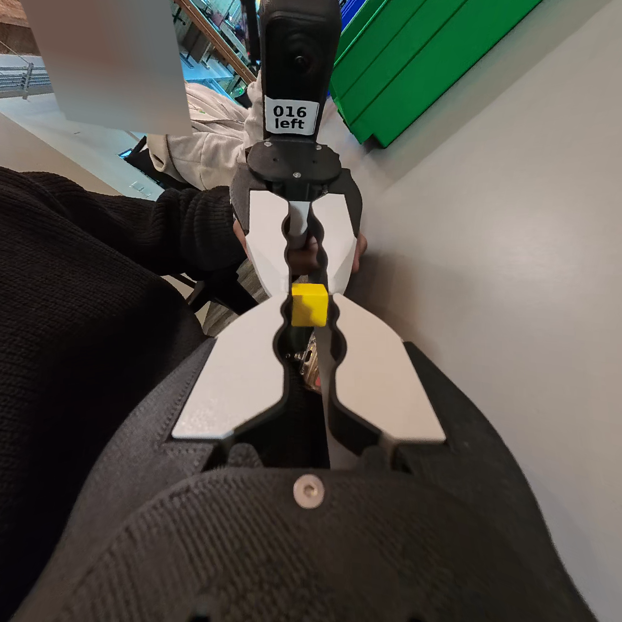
4 inches — is the point at (60, 383) closer than that to the camera? (yes/no)

no

Please tell me the depth of the point at (348, 312) as seen from the camera. (Unit: inches)

4.4 inches

What's the camera depth reading for the point at (320, 426)? (Unit: inches)

8.4 inches

